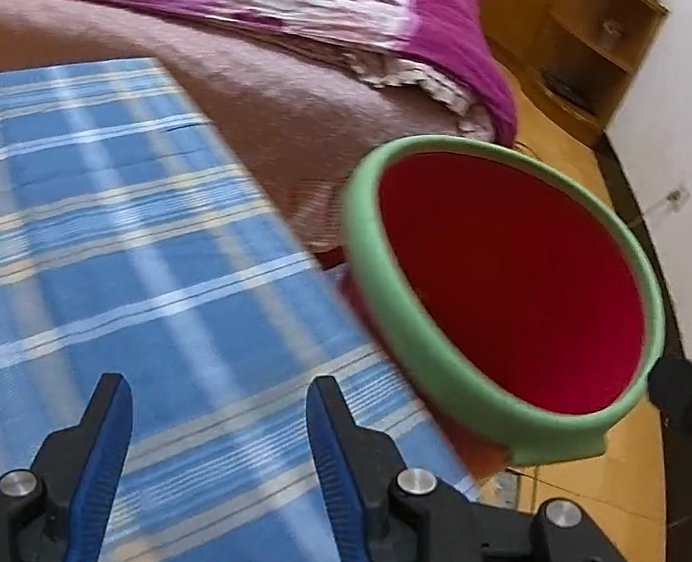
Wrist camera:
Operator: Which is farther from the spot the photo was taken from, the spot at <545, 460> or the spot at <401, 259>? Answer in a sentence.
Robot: The spot at <401, 259>, it's more distant.
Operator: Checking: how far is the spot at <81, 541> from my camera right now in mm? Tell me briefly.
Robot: Approximately 64 millimetres.
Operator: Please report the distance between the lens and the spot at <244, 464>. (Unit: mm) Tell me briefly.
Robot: Roughly 196 millimetres from the viewpoint.
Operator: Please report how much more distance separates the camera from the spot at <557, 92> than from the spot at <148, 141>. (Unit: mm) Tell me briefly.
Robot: 1979 millimetres more distance.
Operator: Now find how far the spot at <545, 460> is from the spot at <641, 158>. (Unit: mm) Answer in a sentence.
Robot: That's roughly 1951 millimetres.
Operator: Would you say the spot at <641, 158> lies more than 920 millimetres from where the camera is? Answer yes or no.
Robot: Yes.
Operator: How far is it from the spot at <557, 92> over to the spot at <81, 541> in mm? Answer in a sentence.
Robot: That's roughly 2694 millimetres.
